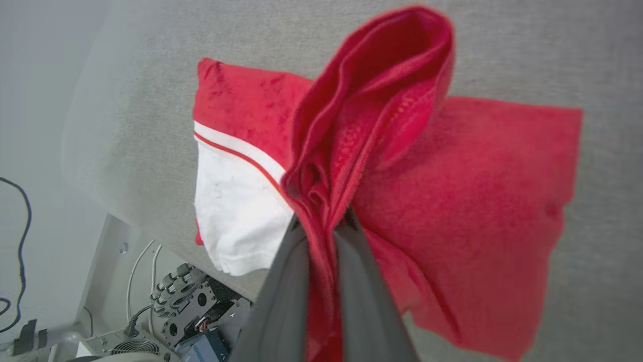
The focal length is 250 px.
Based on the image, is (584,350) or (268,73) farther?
(268,73)

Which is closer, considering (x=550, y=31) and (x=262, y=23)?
(x=550, y=31)

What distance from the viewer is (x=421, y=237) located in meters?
0.156

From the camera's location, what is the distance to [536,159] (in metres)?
0.139

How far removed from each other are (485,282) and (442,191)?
5.8cm

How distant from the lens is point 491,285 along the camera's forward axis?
0.141 m

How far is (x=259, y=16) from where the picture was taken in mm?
252

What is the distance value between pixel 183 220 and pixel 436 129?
0.822ft

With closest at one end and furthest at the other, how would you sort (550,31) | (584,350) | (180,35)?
(584,350), (550,31), (180,35)

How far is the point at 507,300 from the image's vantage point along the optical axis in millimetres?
139

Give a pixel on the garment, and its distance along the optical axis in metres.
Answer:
(477, 201), 0.146 metres

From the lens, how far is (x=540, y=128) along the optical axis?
14.0 centimetres

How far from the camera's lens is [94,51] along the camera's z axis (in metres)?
0.421

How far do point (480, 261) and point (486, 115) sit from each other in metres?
0.089

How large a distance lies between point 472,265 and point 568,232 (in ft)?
0.180

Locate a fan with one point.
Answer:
(136, 347)

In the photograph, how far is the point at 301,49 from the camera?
0.725ft

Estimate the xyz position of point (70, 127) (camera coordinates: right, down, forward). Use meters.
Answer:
(-0.427, -0.086, 0.405)

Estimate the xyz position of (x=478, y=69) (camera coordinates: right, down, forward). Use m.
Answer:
(0.105, -0.072, 0.160)
